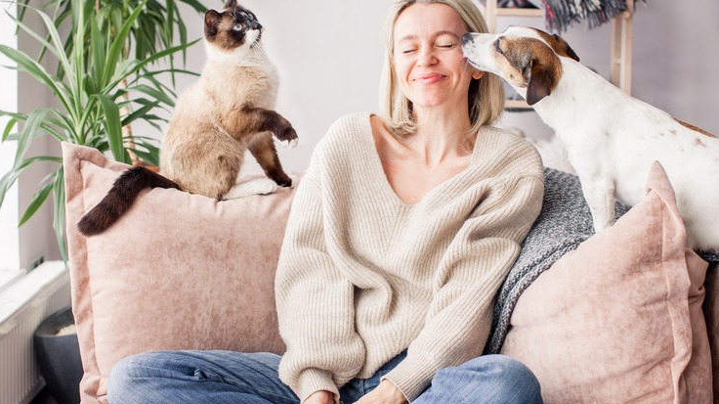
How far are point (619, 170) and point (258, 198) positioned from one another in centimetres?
79

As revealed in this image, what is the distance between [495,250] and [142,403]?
2.41ft

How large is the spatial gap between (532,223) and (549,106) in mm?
271

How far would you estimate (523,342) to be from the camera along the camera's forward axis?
134 cm

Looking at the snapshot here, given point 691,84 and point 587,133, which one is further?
point 691,84

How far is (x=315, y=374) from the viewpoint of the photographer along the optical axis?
1.37m

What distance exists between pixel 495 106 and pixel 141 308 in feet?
2.97

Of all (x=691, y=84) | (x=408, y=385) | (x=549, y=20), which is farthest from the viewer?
(x=691, y=84)

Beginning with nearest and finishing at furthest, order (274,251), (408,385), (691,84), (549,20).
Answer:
1. (408,385)
2. (274,251)
3. (549,20)
4. (691,84)

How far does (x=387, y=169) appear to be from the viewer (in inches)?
62.1

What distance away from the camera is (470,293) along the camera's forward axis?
138cm

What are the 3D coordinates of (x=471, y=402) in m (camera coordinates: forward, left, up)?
(1.13, -0.18, -0.32)

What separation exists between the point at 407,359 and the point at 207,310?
17.9 inches

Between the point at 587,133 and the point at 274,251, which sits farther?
the point at 274,251

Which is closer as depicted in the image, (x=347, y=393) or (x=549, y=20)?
(x=347, y=393)

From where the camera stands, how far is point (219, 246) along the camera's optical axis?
5.08 ft

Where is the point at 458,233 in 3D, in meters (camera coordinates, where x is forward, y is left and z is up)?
(1.43, -0.20, -0.06)

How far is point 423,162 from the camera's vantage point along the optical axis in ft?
5.18

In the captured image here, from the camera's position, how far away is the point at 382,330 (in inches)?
56.1

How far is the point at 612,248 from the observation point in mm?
1211

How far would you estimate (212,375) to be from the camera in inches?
52.2

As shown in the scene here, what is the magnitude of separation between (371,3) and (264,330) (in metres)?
1.56

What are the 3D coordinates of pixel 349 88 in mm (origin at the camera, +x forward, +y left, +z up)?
(2758, 40, 442)
